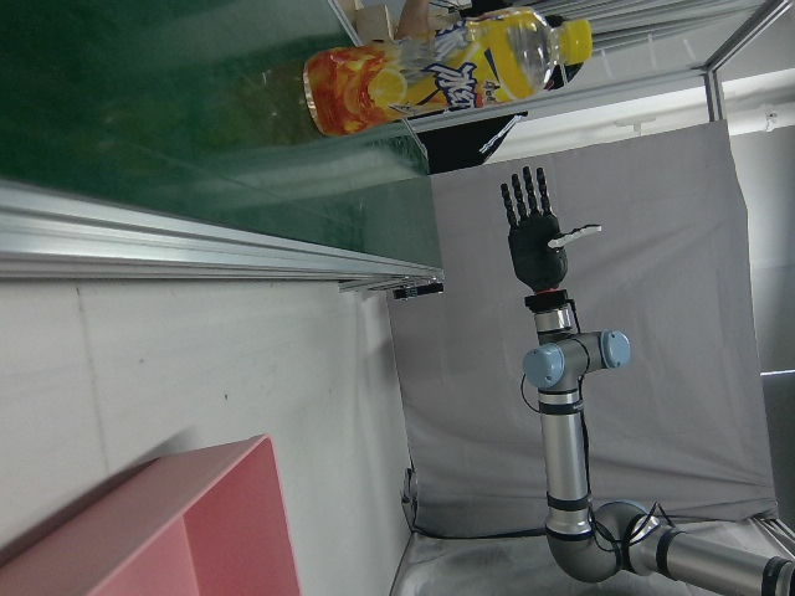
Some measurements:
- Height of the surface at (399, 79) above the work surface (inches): 3
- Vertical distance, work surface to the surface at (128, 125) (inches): 0
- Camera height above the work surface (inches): 5
